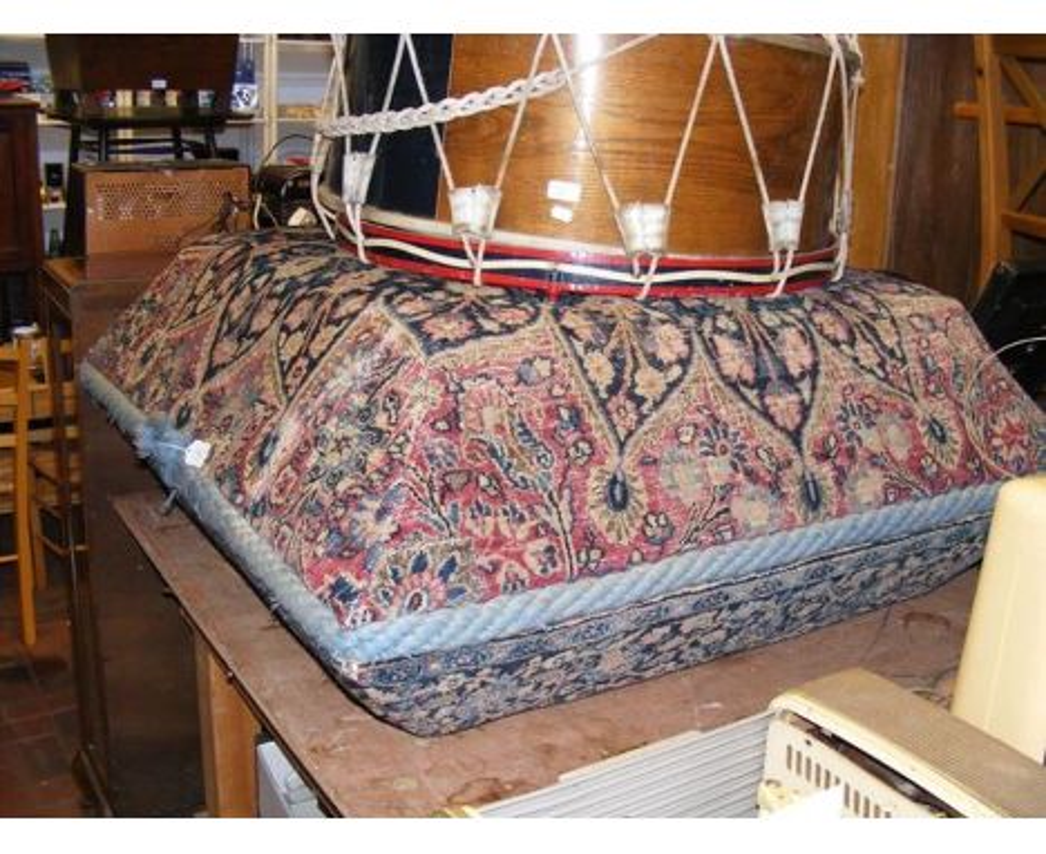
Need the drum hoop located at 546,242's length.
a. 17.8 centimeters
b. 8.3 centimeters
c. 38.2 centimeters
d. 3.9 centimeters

c

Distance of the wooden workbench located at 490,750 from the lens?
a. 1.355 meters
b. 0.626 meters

a

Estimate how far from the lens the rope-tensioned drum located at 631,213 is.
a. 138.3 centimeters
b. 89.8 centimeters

a

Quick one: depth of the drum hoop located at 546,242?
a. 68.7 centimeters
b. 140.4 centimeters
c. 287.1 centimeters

b

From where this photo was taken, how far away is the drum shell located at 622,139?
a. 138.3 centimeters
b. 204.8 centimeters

a

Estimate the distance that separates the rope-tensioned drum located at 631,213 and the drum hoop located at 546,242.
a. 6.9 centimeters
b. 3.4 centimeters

a

